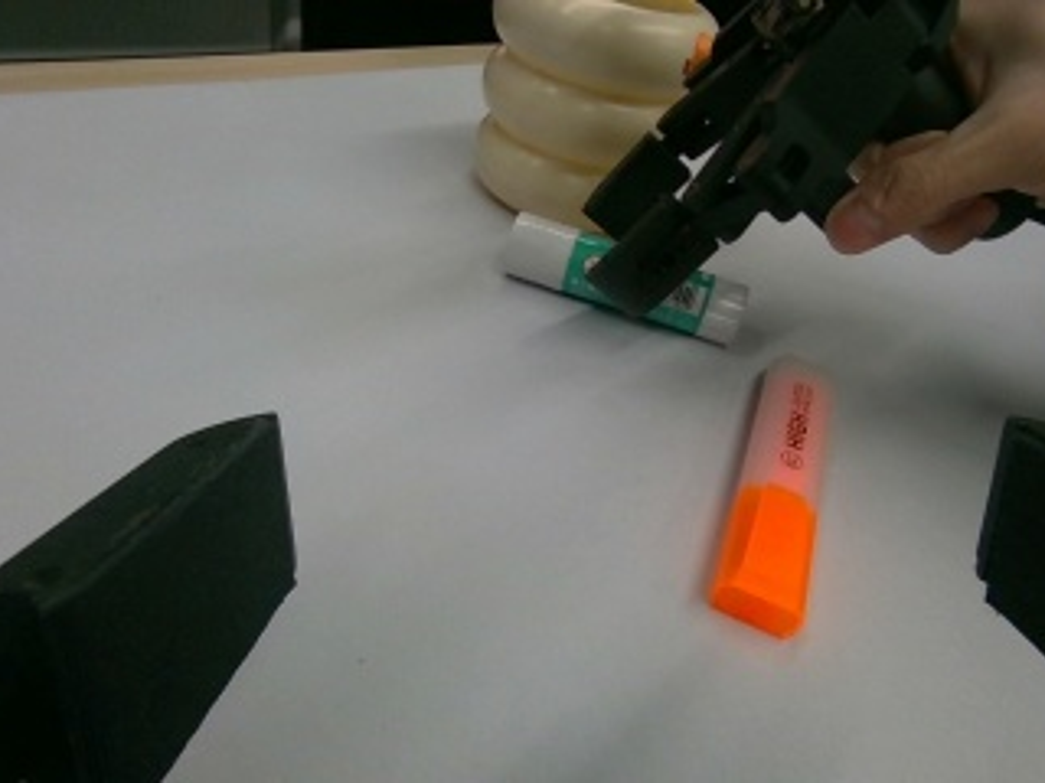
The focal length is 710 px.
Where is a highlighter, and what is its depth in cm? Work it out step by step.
Position in the image: (772, 526)
Edge pixels: (739, 485), (815, 504)
Apparent size = √((815 - 739)² + (504 - 485)²) = 78 px
Real size ≈ 2.3 cm
Distance from the camera = focal length · real size / apparent size = 710 · 2.3 / 78 = 20.9 cm
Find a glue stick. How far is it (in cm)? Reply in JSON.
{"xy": [553, 252], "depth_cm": 28.2}
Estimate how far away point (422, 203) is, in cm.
32.7
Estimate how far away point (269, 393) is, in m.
0.22
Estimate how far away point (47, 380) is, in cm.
20.0
